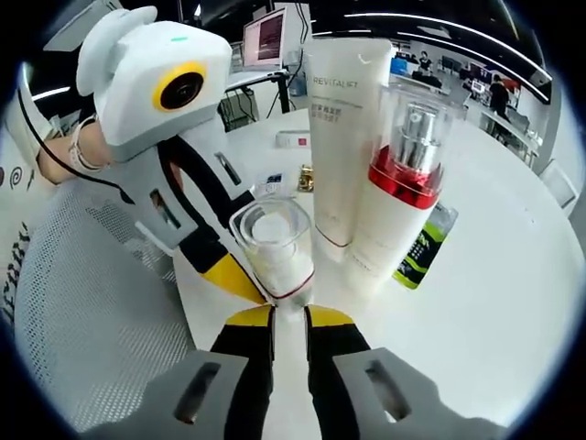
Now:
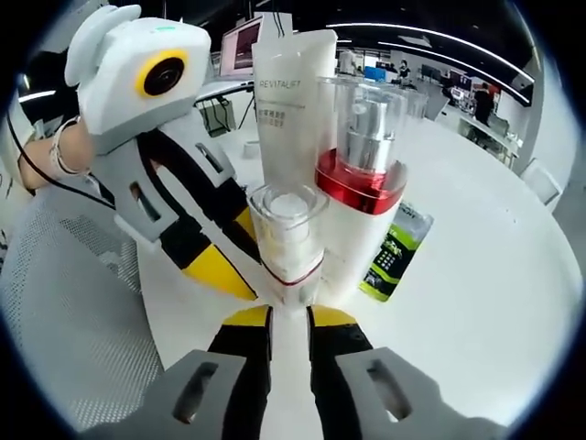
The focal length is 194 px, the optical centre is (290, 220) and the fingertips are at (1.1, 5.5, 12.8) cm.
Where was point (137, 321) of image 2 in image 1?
[168, 306]
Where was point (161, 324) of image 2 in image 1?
[193, 308]
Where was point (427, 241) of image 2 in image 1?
[452, 235]
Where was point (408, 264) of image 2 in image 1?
[435, 255]
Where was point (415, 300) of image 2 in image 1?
[438, 290]
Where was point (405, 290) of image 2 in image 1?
[430, 280]
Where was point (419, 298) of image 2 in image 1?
[443, 288]
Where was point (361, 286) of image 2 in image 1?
[394, 274]
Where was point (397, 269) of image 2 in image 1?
[425, 259]
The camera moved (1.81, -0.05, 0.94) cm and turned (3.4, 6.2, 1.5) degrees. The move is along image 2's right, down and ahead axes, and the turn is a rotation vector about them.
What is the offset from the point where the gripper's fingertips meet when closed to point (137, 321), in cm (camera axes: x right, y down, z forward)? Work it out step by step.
Same point in image 1: (168, 306)
Lens distortion: too large to triangulate
Estimated depth ~ 14.2 cm
Right of the camera ~ -16.8 cm
Down from the camera ~ 11.1 cm
From the fingertips = (right, down, depth) - fingertips = (-16.8, 11.1, 14.2) - (1.1, 5.5, 12.8) = (-17.9, 5.6, 1.4) cm
Between the fingers? no
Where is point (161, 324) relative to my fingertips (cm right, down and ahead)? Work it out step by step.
Same point in image 1: (193, 308)
Lens distortion: too large to triangulate
Estimated depth ~ 14.2 cm
Right of the camera ~ -12.9 cm
Down from the camera ~ 10.5 cm
From the fingertips = (right, down, depth) - fingertips = (-12.9, 10.5, 14.2) - (1.1, 5.5, 12.8) = (-14.0, 5.0, 1.4) cm
Between the fingers? no
